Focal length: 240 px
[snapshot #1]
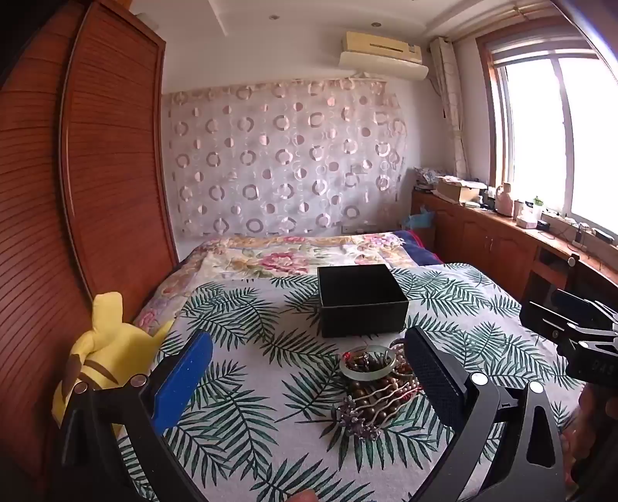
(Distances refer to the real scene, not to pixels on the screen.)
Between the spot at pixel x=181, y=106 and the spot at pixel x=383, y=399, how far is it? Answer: That's roughly 2.56 meters.
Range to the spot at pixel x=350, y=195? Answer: Somewhere near 2.22 meters.
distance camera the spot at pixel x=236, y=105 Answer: 1.76 meters, roughly.
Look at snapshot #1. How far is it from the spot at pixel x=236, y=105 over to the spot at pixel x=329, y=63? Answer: About 0.98 meters.
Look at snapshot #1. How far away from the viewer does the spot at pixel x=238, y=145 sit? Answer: That's 1.93 meters.
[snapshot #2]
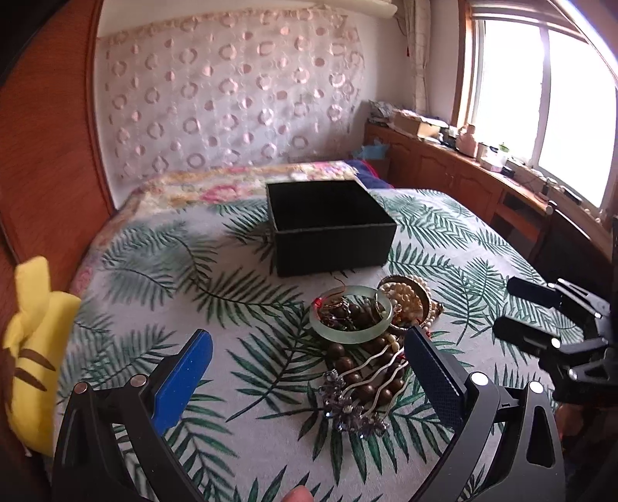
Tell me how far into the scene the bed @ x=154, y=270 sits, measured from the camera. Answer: Depth: 0.25 meters.
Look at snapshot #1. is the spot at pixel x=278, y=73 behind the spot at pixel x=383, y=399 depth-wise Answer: yes
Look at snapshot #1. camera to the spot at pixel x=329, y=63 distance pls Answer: 1.66 meters, roughly.
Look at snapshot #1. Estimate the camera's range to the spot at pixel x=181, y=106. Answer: It's about 1.67 meters away.
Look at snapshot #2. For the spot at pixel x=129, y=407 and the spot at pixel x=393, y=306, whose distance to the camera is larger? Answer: The spot at pixel x=393, y=306 is more distant.
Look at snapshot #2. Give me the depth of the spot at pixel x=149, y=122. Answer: Close to 1.41 meters.
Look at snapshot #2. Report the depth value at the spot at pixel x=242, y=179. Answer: About 1.23 meters.
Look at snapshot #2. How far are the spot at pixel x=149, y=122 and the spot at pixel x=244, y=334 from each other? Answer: Approximately 2.16 meters.
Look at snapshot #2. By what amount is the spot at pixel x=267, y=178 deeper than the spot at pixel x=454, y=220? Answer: The gap is 0.87 meters.
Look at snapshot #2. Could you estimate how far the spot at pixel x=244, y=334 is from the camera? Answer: 0.20 meters, roughly.
